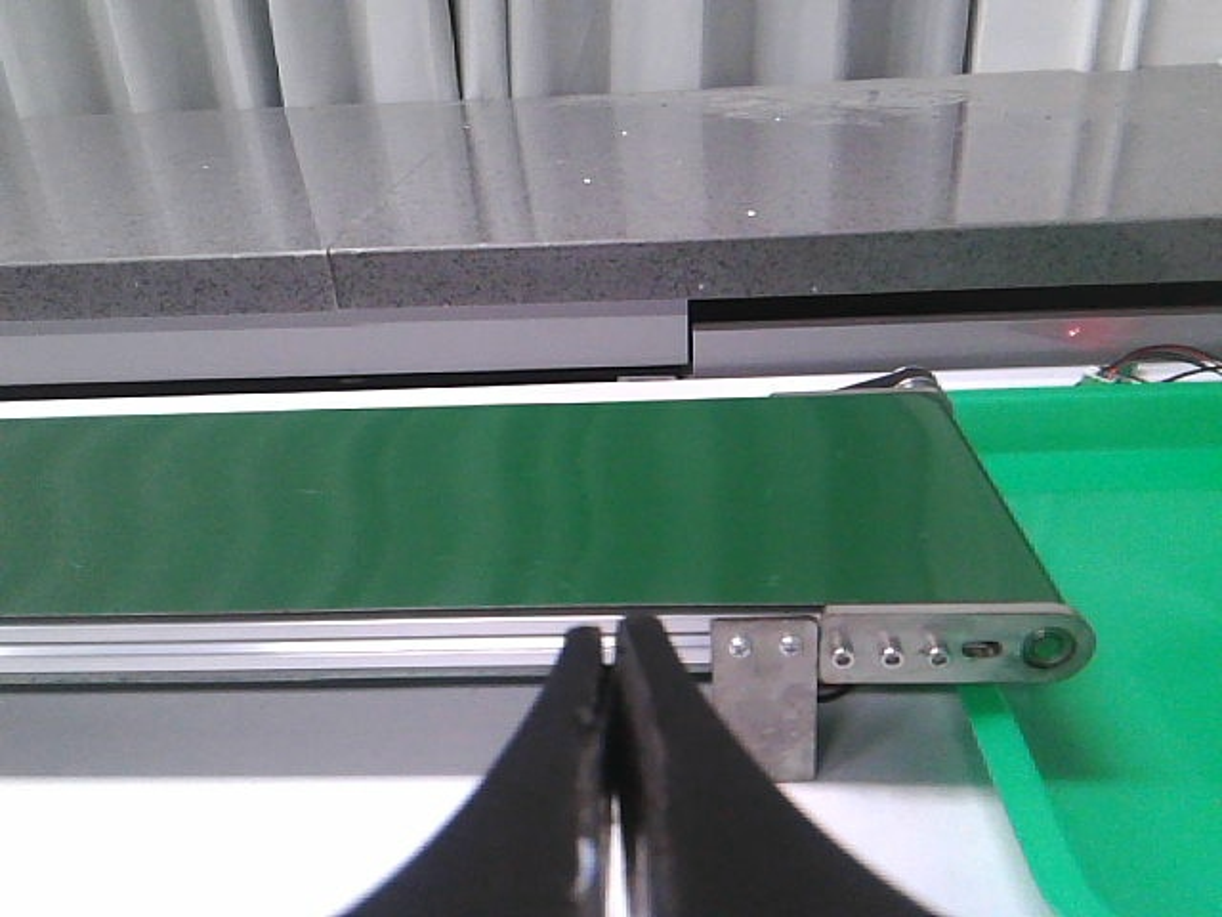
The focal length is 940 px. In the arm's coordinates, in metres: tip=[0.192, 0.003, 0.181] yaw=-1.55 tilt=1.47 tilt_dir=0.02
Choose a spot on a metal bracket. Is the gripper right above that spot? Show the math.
Metal bracket: at (768, 688)
Spot straight below the gripper: below the image
Gap right in the image ≈ 0.044 m
Gap up in the image ≈ 0.146 m
Image right, in the arm's axes = (cos(yaw), sin(yaw)) = (cos(-1.55), sin(-1.55)) = (0.021, -1.000)
Image up, in the arm's axes = (-sin(yaw), cos(yaw)) = (1.000, 0.021)
Move = gap right × image right + gap up × image up = 0.044 × (0.021, -1.000) + 0.146 × (1.000, 0.021) = (0.147, -0.041) m
New position = tip + move = (0.192, 0.003) + (0.147, -0.041) = (0.339, -0.038) m
Distance to move = √(0.147² + (-0.041)²) = 0.153 m
Lined up (within 0.02 m)? 0.153 ≥ 0.02, so no
